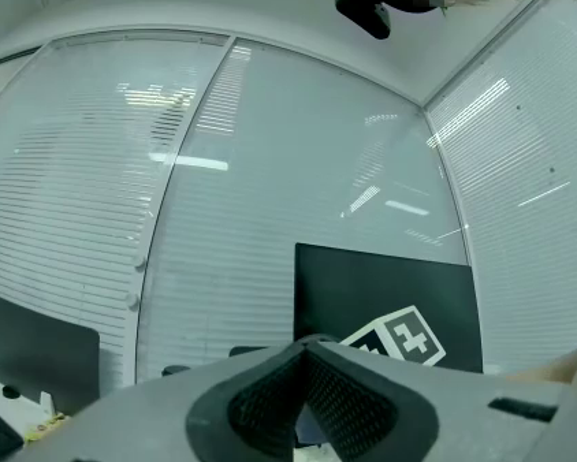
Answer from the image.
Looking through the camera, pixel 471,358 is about 42 centimetres away.
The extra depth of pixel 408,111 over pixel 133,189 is 57 centimetres.
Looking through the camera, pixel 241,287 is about 53 centimetres away.
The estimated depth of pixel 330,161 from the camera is 75 centimetres.
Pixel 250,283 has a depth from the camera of 54 centimetres.
